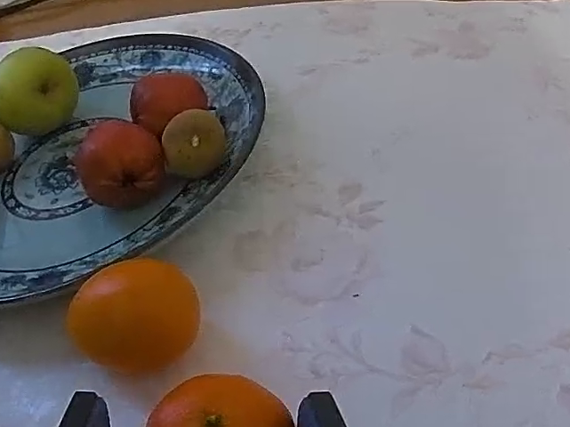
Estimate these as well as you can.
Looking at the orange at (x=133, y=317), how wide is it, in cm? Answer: Roughly 3.5 centimeters.
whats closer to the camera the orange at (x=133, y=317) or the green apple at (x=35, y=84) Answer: The orange.
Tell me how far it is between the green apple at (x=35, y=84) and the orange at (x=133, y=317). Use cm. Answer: Roughly 13.9 centimeters.
